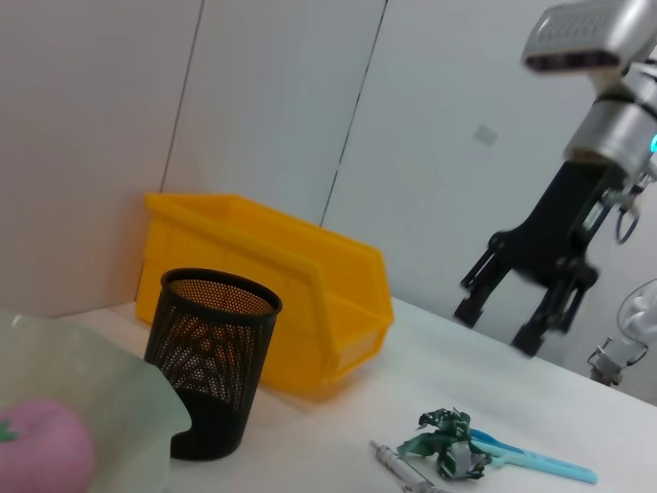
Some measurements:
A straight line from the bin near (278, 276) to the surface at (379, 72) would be 51.6 cm long.
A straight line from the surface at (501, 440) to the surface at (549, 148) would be 44.3 cm long.
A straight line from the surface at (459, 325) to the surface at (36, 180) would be 58.9 cm long.
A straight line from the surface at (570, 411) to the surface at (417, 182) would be 38.4 cm long.
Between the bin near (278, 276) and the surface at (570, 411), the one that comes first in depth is the bin near (278, 276).
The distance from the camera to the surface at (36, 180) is 47.0 cm.
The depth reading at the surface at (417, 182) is 91.6 cm.
